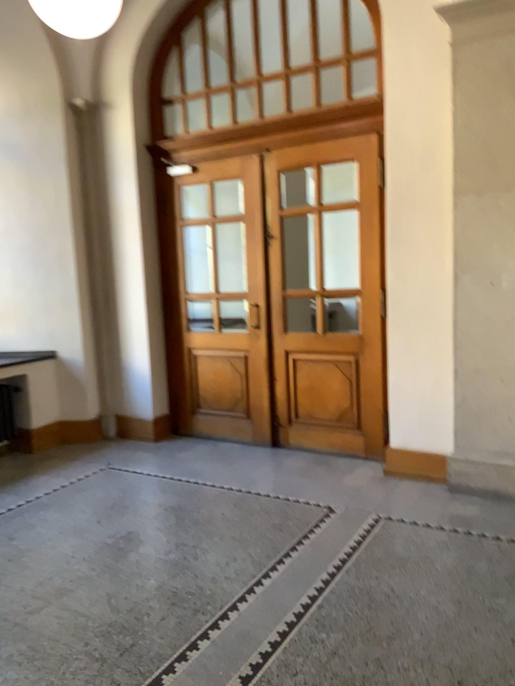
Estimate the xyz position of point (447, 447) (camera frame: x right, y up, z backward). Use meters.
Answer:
(1.38, -0.81, -4.14)

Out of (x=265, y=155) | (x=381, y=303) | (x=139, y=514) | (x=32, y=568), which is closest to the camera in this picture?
(x=32, y=568)

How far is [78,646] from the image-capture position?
2516 millimetres

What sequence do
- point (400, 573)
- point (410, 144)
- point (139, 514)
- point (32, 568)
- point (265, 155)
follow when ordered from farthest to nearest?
point (265, 155) > point (410, 144) > point (139, 514) > point (32, 568) > point (400, 573)

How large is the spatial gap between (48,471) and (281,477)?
6.28ft

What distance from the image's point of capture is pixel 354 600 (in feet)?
8.98

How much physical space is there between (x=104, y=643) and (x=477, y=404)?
108 inches

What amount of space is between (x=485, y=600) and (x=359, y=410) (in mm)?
2252

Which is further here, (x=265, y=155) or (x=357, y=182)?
(x=265, y=155)

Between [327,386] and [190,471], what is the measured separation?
136 centimetres

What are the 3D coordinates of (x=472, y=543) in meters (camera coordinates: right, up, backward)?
(1.21, -1.17, -3.22)

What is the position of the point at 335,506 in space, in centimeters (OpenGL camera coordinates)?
(52, -113, -380)

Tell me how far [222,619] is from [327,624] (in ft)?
1.57

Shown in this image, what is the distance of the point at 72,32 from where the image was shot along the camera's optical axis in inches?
123

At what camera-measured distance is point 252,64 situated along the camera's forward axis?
4.96 m

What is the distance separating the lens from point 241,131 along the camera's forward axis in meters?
4.99

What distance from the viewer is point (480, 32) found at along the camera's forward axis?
12.0ft

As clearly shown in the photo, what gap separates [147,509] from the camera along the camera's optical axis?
3.89 meters

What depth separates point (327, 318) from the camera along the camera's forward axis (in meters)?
4.92

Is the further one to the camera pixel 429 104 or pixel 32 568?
pixel 429 104

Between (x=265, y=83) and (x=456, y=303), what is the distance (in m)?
2.51

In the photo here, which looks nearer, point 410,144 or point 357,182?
point 410,144

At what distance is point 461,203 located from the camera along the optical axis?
3.85m
